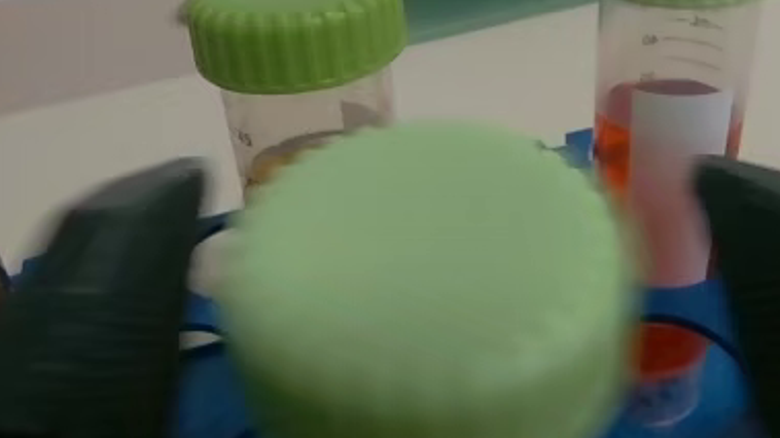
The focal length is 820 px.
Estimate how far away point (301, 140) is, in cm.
13.1
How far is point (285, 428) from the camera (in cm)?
6.7
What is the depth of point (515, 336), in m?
0.06
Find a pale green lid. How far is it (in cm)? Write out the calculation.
Pixel: (429, 297)
Opposite edges: (227, 340), (632, 282)
Size in pixels = √((632 - 227)² + (340 - 282)²) = 409 px
Actual size ≈ 3.4 cm
Depth = focal length · actual size / size in pixels = 820 · 3.4 / 409 = 6.8 cm
